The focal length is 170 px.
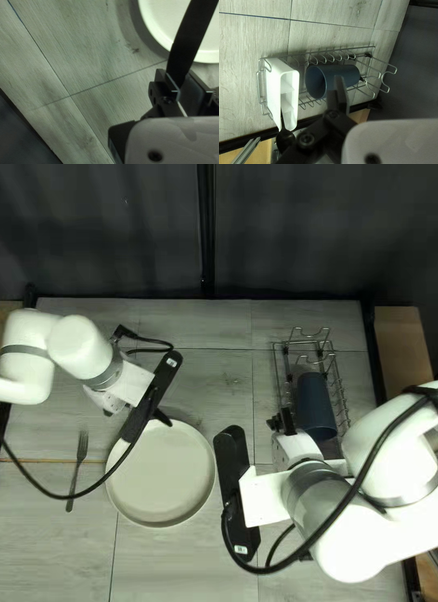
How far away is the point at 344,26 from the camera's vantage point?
0.50 meters

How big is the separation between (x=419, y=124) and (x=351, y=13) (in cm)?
46.2

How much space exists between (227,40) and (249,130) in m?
0.25

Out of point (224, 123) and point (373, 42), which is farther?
point (373, 42)

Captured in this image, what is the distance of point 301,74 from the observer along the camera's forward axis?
47.5 cm

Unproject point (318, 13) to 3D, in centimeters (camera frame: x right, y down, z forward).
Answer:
(-2.6, -17.2, 42.7)

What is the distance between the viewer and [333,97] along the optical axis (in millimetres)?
131

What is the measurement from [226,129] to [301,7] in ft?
1.13

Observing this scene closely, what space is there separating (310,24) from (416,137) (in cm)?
39.8

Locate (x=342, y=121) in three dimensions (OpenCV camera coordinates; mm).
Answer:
(8, 24, 104)

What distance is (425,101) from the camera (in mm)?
669

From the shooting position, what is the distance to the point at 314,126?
10.8cm

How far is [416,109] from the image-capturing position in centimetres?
69.7

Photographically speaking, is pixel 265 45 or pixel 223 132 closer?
pixel 265 45

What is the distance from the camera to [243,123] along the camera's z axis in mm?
436

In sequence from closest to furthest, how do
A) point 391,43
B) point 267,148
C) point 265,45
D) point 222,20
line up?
point 222,20, point 265,45, point 267,148, point 391,43

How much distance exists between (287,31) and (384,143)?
375mm

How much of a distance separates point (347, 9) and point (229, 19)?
0.30 meters

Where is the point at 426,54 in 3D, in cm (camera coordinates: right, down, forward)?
(36.1, -10.1, 64.9)

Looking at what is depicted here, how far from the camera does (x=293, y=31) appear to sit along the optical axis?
0.41 metres

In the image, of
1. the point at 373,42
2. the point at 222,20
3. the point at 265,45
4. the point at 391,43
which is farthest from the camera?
the point at 391,43

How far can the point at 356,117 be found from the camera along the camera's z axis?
75.0 centimetres

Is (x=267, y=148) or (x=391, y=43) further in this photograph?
(x=391, y=43)
